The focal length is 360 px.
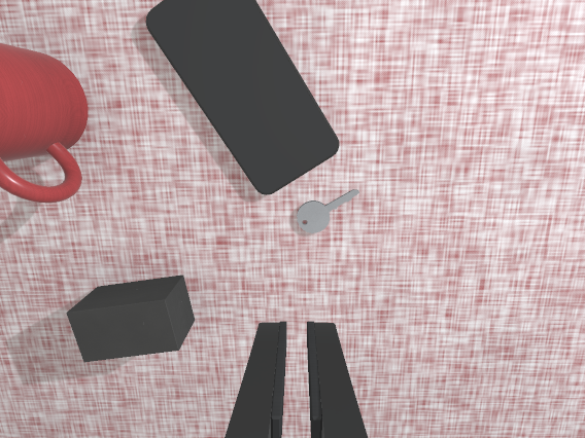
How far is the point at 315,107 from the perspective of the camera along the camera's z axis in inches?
9.58

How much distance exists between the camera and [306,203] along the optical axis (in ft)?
0.881

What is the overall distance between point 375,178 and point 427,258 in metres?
0.079

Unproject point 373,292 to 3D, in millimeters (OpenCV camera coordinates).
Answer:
(66, 60, 291)

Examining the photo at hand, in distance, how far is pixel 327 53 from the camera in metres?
0.241

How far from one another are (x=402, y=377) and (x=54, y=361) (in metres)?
0.305

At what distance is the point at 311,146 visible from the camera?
0.251 meters

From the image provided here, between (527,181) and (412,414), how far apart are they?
0.225 meters

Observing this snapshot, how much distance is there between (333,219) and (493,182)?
12.3 cm

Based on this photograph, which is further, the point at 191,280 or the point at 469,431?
the point at 469,431

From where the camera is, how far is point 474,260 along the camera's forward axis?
281 mm

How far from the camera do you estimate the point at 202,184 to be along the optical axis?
0.884 ft

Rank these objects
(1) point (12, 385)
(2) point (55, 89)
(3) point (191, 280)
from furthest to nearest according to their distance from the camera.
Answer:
1. (1) point (12, 385)
2. (3) point (191, 280)
3. (2) point (55, 89)

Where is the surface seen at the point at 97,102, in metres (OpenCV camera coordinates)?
(-0.140, -0.084, 0.254)

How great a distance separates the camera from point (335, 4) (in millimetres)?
232

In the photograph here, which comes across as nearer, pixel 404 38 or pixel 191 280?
pixel 404 38

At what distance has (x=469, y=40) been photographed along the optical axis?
9.30 inches
